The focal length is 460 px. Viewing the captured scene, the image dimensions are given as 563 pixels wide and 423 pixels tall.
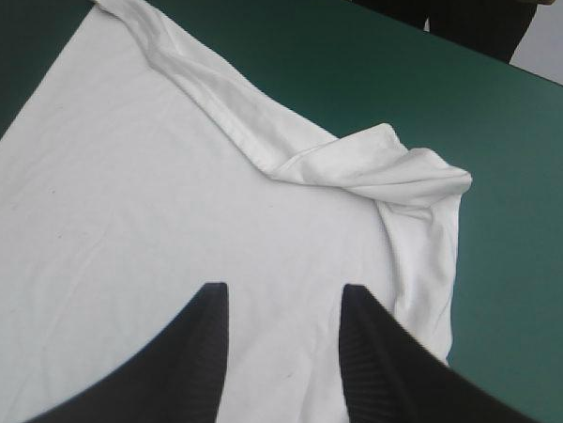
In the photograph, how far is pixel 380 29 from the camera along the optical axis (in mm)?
577

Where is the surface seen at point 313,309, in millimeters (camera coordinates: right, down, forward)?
(30, 92, 438)

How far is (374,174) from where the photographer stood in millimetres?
476

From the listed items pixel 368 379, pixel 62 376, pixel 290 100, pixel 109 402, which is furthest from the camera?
pixel 290 100

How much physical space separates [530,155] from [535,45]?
1.30m

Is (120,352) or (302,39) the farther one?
(302,39)

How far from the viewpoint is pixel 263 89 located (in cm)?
54.3

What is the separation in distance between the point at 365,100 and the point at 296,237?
0.19 metres

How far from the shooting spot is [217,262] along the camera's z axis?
0.46 m

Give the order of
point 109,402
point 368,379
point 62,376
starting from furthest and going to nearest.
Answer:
point 62,376 → point 368,379 → point 109,402

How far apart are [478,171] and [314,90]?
202 millimetres

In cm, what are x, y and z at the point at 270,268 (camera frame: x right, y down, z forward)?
(-1.1, 5.5, 45.5)

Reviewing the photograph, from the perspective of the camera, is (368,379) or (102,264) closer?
(368,379)

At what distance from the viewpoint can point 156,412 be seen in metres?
0.07

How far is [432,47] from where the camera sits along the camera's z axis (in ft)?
1.85

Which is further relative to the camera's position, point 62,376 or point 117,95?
point 117,95

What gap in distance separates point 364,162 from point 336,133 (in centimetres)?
5.0

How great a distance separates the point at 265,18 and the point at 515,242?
0.40 m

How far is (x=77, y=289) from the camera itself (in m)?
0.45

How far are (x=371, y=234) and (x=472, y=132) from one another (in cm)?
17.1

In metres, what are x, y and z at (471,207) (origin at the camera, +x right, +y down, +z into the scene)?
(0.194, -0.005, 0.477)

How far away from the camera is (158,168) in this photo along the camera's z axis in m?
0.50

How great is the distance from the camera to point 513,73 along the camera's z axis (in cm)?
54.5
